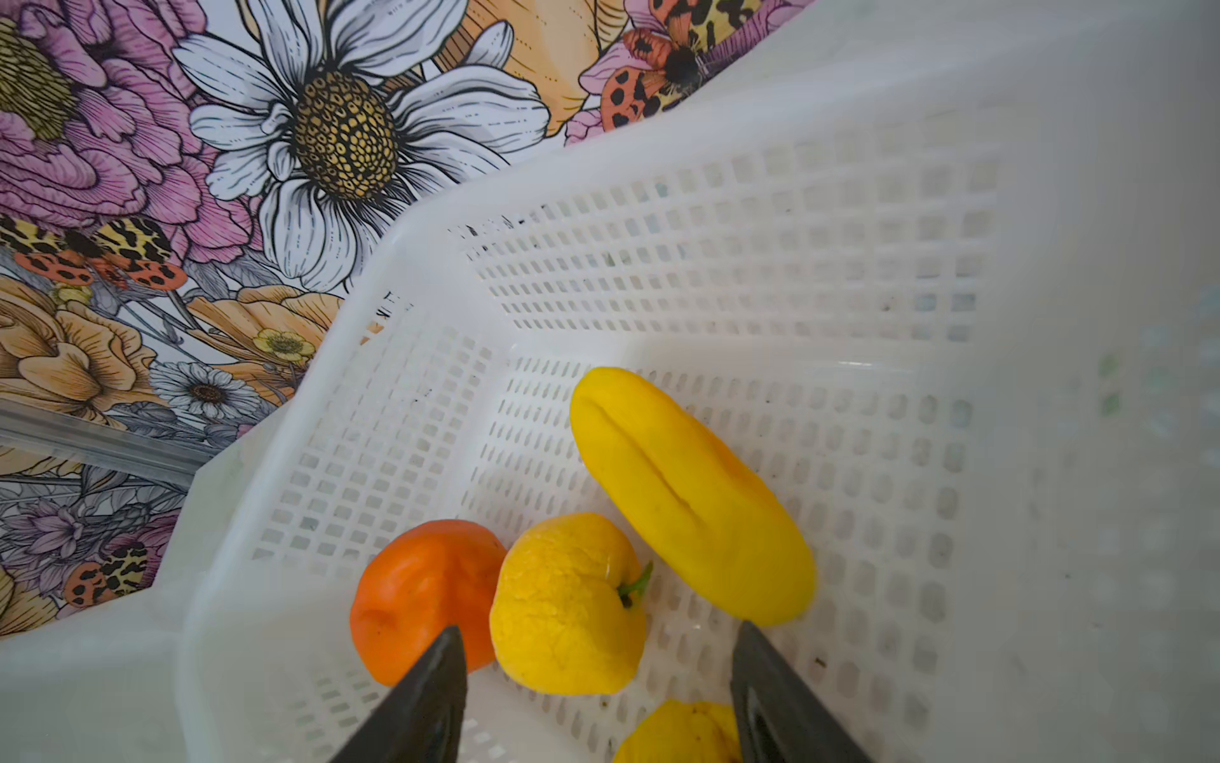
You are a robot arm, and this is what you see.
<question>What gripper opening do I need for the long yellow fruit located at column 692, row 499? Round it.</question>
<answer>~4 cm</answer>
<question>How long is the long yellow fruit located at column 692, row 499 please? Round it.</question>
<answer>~12 cm</answer>
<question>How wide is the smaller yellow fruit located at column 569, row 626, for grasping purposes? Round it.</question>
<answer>~6 cm</answer>
